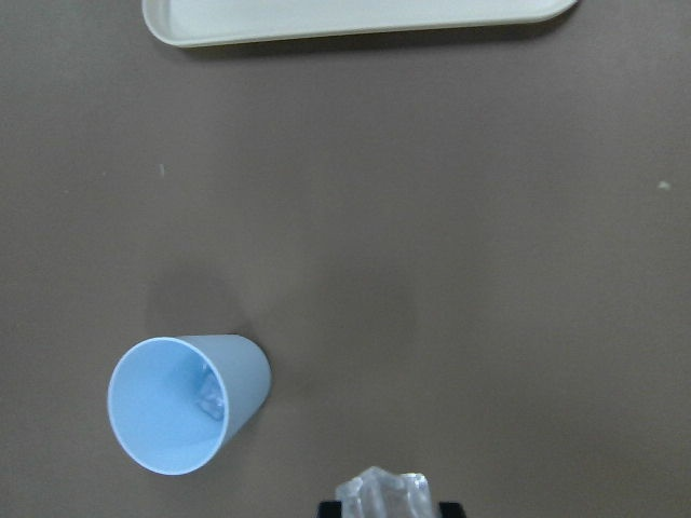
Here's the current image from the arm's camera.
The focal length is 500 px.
(1) If you stretched a string from the point at (61, 377) straight to the point at (260, 488), how long would it be?
Solution: I get 7.3 inches.
(2) Camera distance of the point at (283, 273)?
Solution: About 13.7 inches from the camera.
(3) In this picture, how far from the camera is the point at (61, 377)?
Solution: 15.5 inches.
